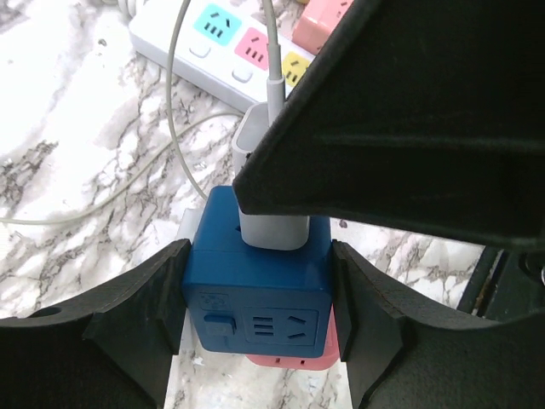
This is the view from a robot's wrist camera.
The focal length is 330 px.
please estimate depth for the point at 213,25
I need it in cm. Approximately 29.6 centimetres.
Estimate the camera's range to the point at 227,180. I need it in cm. Approximately 29.9 centimetres.
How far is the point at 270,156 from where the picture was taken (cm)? Approximately 9.2 centimetres.
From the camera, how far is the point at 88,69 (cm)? Approximately 29.3 centimetres.
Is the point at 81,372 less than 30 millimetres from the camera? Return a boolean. False
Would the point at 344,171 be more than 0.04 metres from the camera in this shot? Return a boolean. True
